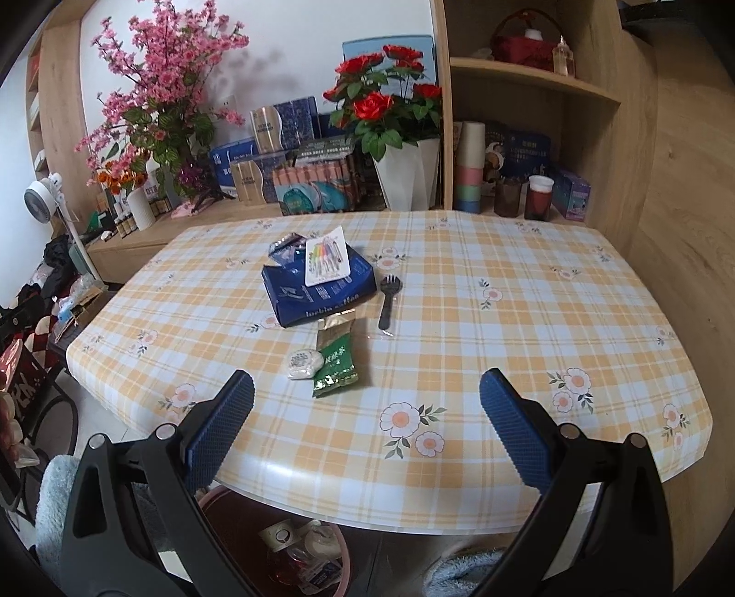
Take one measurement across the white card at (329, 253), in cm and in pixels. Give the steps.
True span ≈ 6.9 cm
Edges: (305, 260), (346, 250)
Apparent span = √((346 − 305)² + (260 − 250)²) = 42 px
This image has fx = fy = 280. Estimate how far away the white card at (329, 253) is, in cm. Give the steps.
Depth = focal length × true span / apparent span = 280 × 6.9 / 42 = 46.0 cm
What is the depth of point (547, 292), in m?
0.374
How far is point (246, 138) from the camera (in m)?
0.886
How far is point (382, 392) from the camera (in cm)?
28.4
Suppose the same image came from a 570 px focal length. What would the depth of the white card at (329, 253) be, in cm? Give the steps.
Depth = focal length × true span / apparent span = 570 × 6.9 / 42 = 93.6 cm
